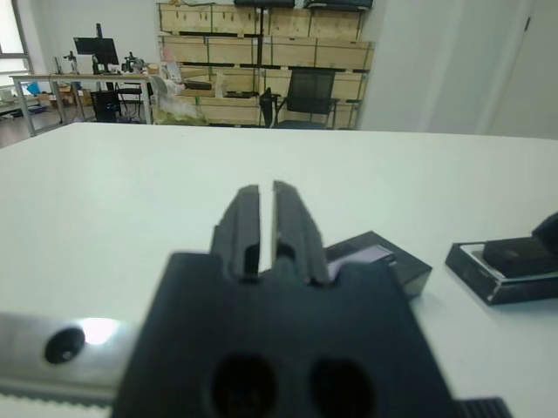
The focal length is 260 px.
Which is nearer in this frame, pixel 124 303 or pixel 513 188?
pixel 124 303

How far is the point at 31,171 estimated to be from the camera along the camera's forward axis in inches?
15.18

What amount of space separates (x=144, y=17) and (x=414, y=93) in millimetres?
3109

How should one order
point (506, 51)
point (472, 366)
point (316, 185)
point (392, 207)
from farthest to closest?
point (506, 51)
point (316, 185)
point (392, 207)
point (472, 366)

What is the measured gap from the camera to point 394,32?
2.394 meters

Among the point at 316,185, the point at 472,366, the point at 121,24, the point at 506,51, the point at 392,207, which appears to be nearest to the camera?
the point at 472,366

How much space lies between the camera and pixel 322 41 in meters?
2.365

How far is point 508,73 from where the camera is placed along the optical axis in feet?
7.368

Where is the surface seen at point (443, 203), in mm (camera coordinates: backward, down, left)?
(-333, -9, -233)

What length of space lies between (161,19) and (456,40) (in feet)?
8.722

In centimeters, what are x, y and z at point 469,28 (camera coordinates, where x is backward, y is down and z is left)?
(-221.4, -162.0, -182.5)

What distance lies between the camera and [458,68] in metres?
2.353

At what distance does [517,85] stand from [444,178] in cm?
279.9

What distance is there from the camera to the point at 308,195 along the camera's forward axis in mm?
341

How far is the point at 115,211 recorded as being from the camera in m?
0.287

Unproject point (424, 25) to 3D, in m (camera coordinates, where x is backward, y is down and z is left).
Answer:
(-2.309, -1.689, -1.462)

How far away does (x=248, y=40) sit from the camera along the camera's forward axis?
230.3cm

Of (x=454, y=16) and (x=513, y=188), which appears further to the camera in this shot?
(x=454, y=16)

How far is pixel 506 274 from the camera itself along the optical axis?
0.181 m

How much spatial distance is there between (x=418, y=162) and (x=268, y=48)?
7.644ft

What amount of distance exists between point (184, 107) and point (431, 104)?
2362 mm

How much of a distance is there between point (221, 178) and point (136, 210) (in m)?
0.134
